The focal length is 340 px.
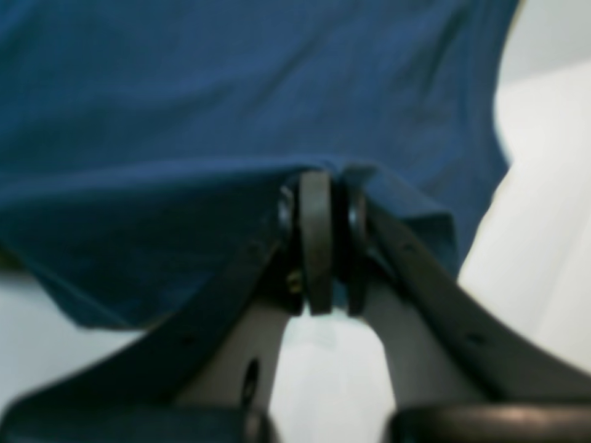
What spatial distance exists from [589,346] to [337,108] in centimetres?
24.6

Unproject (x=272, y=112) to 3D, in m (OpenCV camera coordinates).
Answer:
(-0.012, -0.062, 0.193)

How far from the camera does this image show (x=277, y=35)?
0.642 ft

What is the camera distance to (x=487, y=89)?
0.216 m

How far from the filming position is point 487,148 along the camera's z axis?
0.694ft

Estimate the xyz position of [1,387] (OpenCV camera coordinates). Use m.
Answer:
(-0.142, 0.081, 0.178)

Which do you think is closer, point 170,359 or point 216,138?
point 170,359

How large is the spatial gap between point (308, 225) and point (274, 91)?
12.6cm

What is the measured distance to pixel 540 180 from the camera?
8.63 inches

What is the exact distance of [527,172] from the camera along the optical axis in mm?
218

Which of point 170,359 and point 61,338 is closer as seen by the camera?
point 170,359

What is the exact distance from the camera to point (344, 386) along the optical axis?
0.651 ft

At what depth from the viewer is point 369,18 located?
8.42 inches

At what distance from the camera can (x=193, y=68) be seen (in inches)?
7.40

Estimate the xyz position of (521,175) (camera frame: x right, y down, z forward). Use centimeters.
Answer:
(15.6, -3.2, 21.7)

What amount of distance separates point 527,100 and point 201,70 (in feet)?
0.704

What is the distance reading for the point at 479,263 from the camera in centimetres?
21.2

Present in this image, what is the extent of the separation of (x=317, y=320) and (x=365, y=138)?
11.2 centimetres

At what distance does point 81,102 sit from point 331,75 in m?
0.130

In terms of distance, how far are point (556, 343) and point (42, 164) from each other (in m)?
0.324
